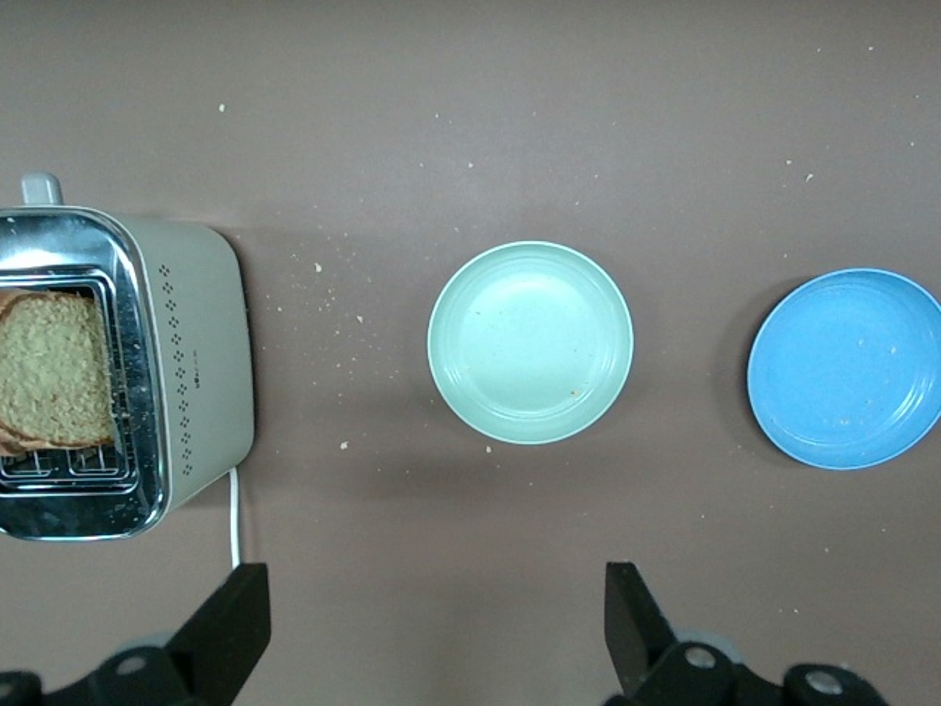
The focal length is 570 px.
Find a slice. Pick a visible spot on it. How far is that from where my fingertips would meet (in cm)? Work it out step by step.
Where the fingertips would meet: pixel (439, 575), depth: about 16.4 cm
Slice: pixel (53, 368), depth: about 37.9 cm
Ahead = object depth - fingertip depth = 37.9 - 16.4 = 21.5 cm
Right of the fingertips: about -27.3 cm
Down from the fingertips: about -5.6 cm
Straight-line distance = sqrt(ahead^2 + right^2 + down^2) = sqrt(21.5^2 + (-27.3)^2 + (-5.6)^2) = 35.2 cm
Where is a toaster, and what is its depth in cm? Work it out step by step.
Position in the image: (162, 280)
Opposite edges: (127, 216), (127, 536)
Span in the image = 536 - 216 = 320 px
Real span: about 23.7 cm
Depth = focal length * real span / span in the image = 570 * 23.7 / 320 = 42.2 cm
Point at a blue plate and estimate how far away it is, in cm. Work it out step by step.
Position in the image: (844, 390)
Opposite edges: (844, 271), (844, 469)
Span in the image = 469 - 271 = 198 px
Real span: about 19.6 cm
Depth = focal length * real span / span in the image = 570 * 19.6 / 198 = 56.4 cm
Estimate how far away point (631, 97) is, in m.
0.54
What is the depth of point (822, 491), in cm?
58.8
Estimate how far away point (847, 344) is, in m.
0.56
